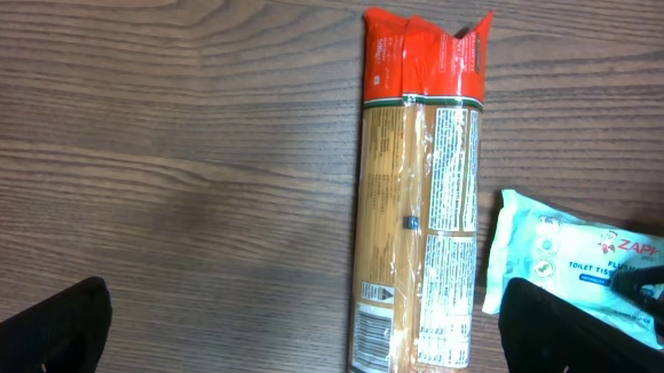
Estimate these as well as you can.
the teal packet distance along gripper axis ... 13 centimetres
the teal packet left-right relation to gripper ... Right
